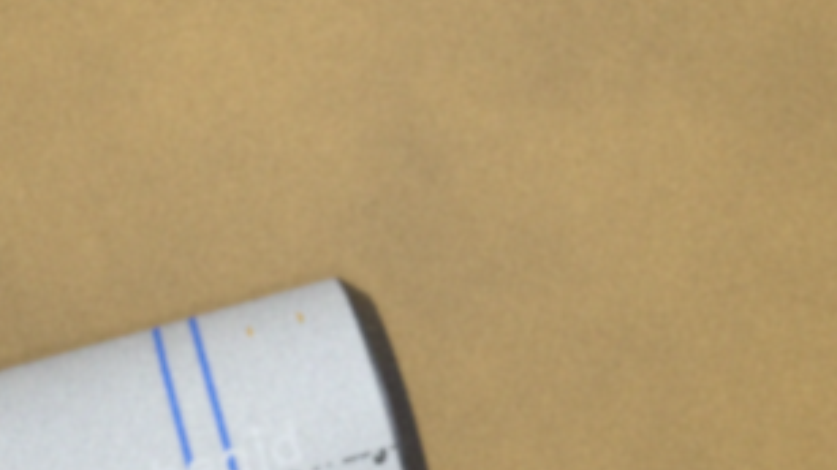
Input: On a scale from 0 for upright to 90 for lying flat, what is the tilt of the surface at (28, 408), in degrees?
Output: 47
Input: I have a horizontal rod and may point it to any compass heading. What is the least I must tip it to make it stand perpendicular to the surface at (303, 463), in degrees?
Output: 83
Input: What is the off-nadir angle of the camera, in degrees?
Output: 9
